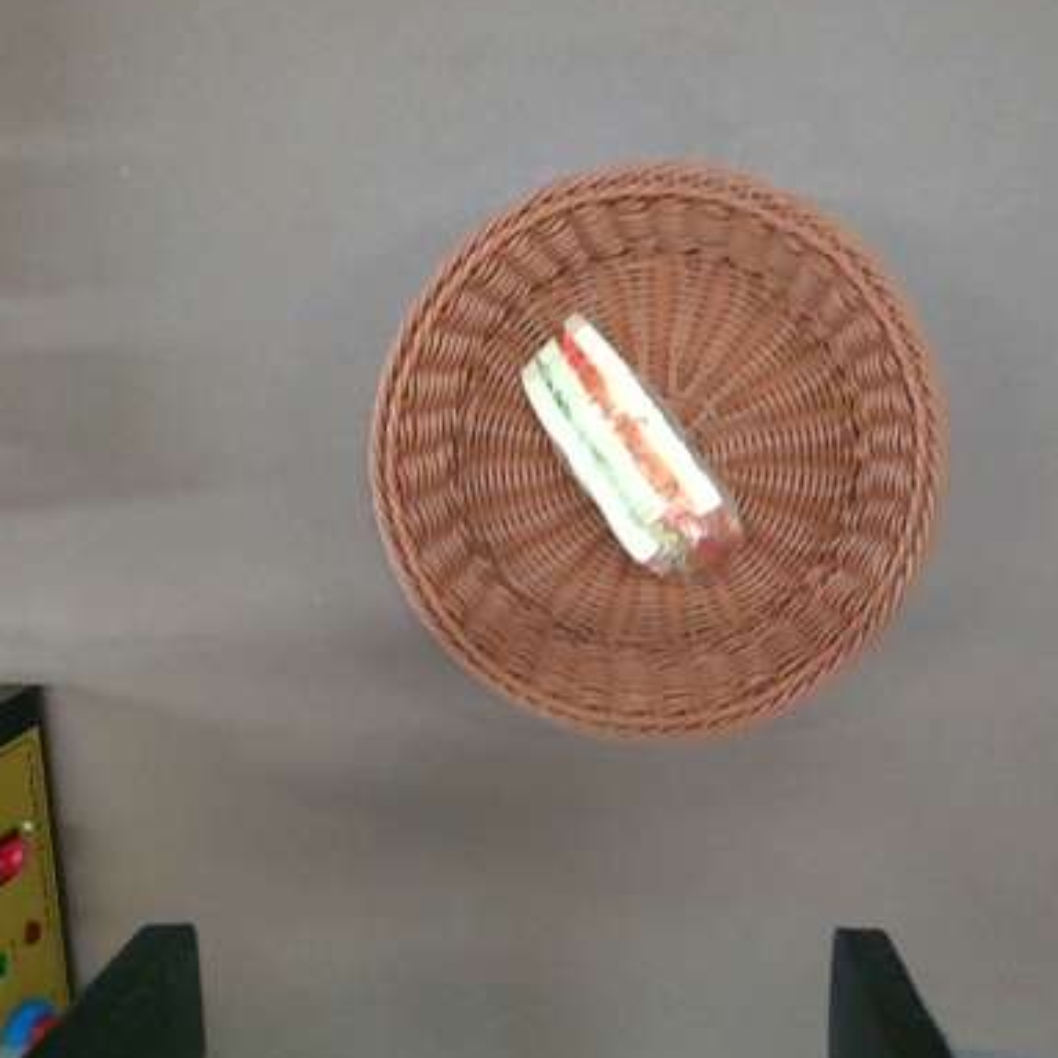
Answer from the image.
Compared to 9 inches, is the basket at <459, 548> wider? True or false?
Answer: true
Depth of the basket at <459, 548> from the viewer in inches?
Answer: approx. 23.2 inches
